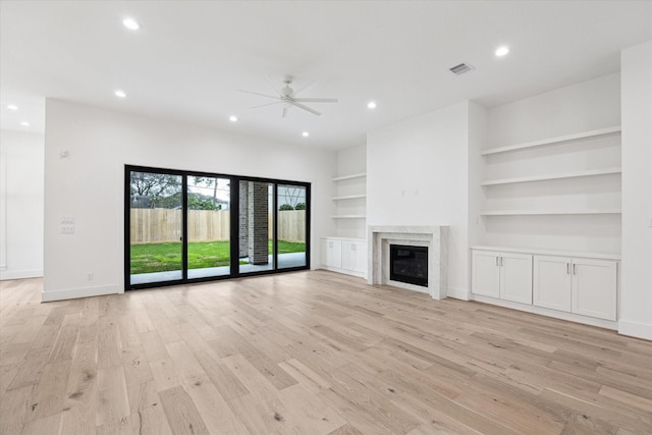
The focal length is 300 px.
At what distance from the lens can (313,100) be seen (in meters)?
3.99

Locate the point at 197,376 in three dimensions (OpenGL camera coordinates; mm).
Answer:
(-1027, -1267, -2379)

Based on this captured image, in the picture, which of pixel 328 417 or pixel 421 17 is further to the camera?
pixel 421 17

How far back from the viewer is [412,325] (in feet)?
11.7

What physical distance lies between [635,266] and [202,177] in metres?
6.72

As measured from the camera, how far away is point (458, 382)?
230 centimetres

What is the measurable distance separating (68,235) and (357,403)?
5315 mm

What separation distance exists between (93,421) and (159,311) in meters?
2.47

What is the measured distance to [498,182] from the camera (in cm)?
470

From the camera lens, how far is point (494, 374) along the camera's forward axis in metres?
2.43

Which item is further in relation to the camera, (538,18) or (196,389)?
(538,18)

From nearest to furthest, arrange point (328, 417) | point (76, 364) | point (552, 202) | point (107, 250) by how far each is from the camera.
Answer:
point (328, 417) < point (76, 364) < point (552, 202) < point (107, 250)

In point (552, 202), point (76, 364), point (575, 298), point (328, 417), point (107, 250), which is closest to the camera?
point (328, 417)

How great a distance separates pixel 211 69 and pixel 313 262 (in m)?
5.03

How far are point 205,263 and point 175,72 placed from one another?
3.79 m

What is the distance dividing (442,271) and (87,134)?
6.34 metres

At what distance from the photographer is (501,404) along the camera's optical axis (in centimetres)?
202

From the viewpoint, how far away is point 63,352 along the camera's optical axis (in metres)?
2.84

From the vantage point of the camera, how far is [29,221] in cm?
660

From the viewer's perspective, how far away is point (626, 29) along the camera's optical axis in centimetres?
296

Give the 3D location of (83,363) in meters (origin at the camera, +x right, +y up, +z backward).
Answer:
(-2.14, -1.28, -2.63)

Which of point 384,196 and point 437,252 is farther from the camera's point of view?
point 384,196

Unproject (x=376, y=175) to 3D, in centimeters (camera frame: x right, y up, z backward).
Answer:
(106, 88, -627)
